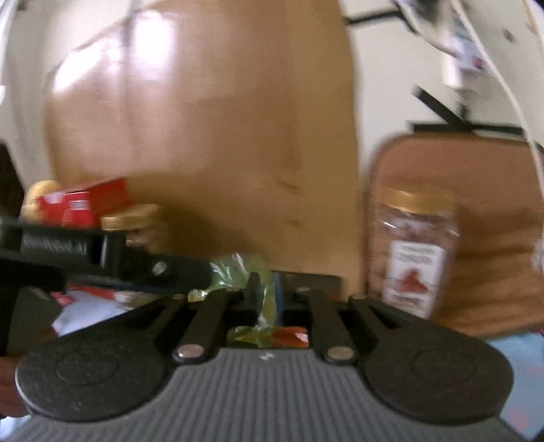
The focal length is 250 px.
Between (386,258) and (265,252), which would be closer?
(386,258)

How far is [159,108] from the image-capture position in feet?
1.213

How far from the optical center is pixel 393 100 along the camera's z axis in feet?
0.935

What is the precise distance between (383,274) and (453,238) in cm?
8.9

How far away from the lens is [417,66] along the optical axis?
258mm

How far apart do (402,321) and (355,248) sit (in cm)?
31.1

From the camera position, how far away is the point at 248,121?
342 millimetres

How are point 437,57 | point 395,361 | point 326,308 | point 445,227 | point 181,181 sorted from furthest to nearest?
1. point 181,181
2. point 437,57
3. point 445,227
4. point 326,308
5. point 395,361

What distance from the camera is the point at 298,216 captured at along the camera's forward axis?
371 millimetres

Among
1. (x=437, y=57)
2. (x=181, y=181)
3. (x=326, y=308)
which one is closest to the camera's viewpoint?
(x=326, y=308)

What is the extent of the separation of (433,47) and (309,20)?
0.604ft

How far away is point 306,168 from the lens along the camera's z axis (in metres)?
0.345

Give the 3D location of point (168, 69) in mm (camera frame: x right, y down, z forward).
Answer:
(-160, -246, 344)

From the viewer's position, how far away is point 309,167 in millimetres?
344

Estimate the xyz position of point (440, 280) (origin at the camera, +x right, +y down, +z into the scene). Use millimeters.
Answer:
(188, 67, 220)

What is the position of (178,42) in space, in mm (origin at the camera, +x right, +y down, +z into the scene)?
(-142, -288, 324)

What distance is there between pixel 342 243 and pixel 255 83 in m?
0.265

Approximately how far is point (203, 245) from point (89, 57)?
0.494m

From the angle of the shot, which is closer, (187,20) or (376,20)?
(376,20)

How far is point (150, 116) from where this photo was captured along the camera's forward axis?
37.9 cm

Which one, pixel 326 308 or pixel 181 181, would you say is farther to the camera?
pixel 181 181

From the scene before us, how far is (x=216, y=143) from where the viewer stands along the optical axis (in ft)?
1.198

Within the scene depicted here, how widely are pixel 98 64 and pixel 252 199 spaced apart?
0.442 metres
